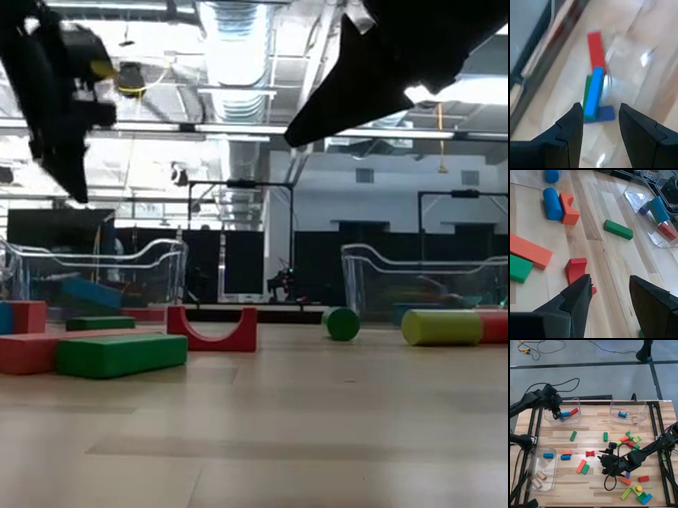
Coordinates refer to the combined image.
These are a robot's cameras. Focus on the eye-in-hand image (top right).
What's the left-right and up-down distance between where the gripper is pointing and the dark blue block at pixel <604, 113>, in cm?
right: 2.0 centimetres, then down: 7.5 centimetres
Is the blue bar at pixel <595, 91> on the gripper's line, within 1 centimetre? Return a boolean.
false
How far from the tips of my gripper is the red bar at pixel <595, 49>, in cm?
17.0 centimetres
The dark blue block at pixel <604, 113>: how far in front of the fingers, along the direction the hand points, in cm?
12.4 centimetres
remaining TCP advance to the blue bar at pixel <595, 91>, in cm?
10.5 centimetres
